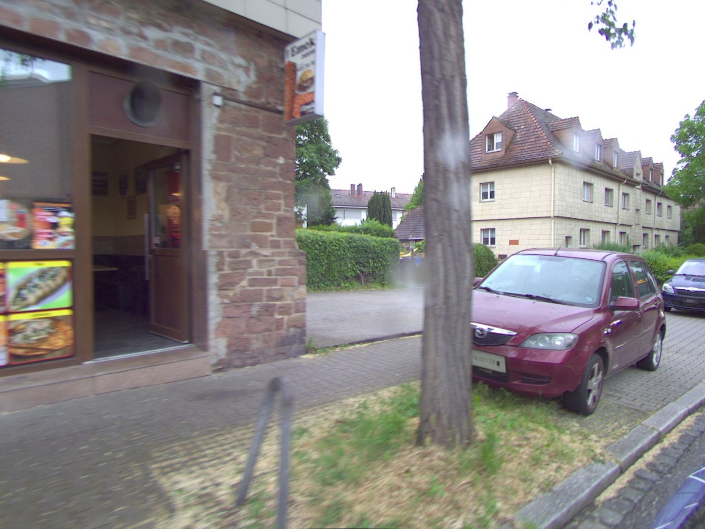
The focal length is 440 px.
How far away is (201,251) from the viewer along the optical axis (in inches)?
188

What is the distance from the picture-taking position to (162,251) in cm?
541

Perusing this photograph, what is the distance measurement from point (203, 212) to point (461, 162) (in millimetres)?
2982

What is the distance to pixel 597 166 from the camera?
986 inches

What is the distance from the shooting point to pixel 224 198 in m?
4.87

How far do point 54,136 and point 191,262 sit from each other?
1.72 meters

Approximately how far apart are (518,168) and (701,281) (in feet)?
46.8

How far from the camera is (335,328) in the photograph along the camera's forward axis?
7.64 meters

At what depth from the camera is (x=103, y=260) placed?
9.48 m

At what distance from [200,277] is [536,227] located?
22350mm

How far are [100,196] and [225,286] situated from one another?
6.45 m

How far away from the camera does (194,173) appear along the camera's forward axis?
190 inches

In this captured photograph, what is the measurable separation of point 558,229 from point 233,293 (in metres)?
21.9

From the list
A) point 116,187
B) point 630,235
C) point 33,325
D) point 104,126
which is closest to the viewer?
point 33,325

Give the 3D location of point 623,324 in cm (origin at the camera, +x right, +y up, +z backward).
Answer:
(271, -58, -439)

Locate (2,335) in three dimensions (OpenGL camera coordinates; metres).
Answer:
(-3.01, -0.59, -3.77)

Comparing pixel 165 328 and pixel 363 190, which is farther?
pixel 363 190

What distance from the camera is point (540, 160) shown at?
75.4 feet

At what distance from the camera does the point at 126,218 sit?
9.97 m

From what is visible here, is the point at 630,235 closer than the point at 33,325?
No

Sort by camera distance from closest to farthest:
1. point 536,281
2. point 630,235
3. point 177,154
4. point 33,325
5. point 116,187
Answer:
point 33,325
point 177,154
point 536,281
point 116,187
point 630,235

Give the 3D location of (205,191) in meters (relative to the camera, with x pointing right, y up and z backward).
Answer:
(-1.59, 0.76, -4.72)

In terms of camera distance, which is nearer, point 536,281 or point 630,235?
point 536,281
